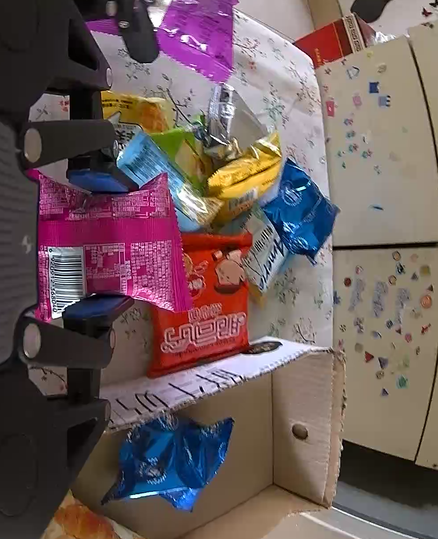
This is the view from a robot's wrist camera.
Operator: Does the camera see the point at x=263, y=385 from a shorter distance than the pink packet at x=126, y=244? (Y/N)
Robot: N.
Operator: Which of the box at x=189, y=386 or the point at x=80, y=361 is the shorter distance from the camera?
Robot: The point at x=80, y=361.
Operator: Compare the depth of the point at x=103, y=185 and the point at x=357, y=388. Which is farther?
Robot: The point at x=357, y=388.
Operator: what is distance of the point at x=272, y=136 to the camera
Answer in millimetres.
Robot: ~239 mm.
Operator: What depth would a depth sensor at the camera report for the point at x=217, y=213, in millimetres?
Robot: ~257 mm.
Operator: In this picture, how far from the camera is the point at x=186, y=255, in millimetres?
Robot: ~226 mm.
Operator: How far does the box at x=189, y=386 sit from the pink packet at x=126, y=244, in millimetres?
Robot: ~133 mm.
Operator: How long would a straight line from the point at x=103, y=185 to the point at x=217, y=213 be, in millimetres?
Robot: ~157 mm.
